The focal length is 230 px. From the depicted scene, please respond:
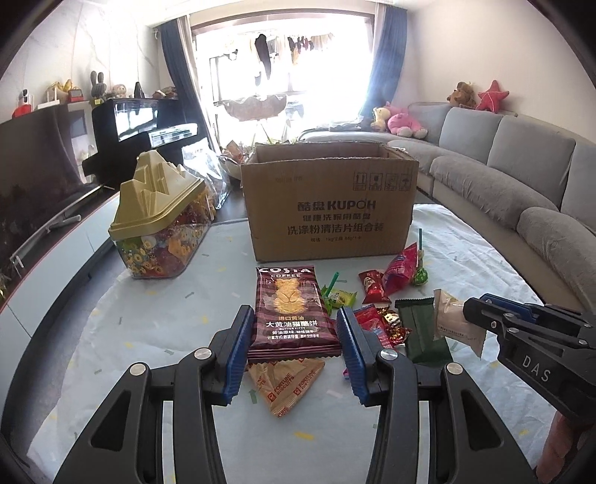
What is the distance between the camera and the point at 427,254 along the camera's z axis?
32.8cm

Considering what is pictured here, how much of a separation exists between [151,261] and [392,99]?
305.6 centimetres

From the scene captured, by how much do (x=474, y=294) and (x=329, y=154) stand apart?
328 millimetres

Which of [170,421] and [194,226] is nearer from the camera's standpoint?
[170,421]

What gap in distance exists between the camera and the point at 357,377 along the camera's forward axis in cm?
7.2

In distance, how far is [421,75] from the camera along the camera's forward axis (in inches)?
73.42

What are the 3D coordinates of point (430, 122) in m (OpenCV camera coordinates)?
(1.376, -1.330, 1.754)

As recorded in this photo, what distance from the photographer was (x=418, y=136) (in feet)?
5.978

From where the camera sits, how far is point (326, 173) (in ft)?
0.853

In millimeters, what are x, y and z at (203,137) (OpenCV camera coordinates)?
(-1057, -1329, 2241)

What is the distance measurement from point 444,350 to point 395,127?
2435 mm

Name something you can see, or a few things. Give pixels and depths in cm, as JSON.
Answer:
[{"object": "dark green packet", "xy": [422, 331], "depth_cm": 20.2}, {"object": "maroon Costa biscuit pack", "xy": [288, 309], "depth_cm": 12.6}, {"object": "open cardboard box", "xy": [328, 200], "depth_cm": 28.1}, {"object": "gold mountain-shaped lid", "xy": [160, 216], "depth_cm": 27.9}]

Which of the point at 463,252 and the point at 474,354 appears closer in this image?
the point at 474,354

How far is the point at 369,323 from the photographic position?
216 mm

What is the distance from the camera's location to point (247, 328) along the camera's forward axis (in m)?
0.101

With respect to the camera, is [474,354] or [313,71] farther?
[313,71]

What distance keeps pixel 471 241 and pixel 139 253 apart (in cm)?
58.8

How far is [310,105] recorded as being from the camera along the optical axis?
354.6 cm
